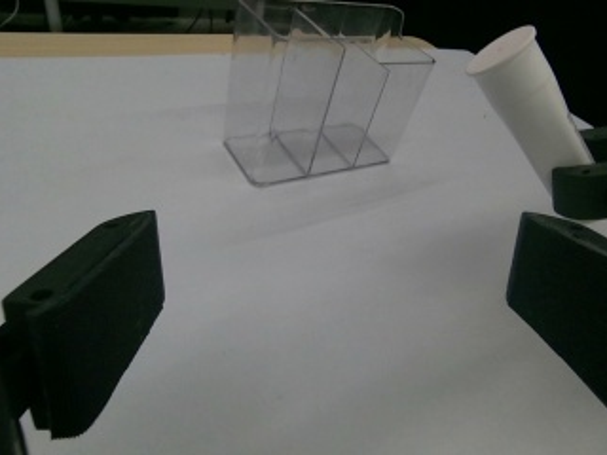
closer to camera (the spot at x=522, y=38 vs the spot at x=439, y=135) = spot at x=522, y=38
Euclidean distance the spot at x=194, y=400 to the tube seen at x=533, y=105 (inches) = 7
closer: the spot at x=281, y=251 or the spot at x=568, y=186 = spot at x=568, y=186
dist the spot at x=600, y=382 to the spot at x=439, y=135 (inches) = 14
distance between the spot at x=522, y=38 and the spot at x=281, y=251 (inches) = 6
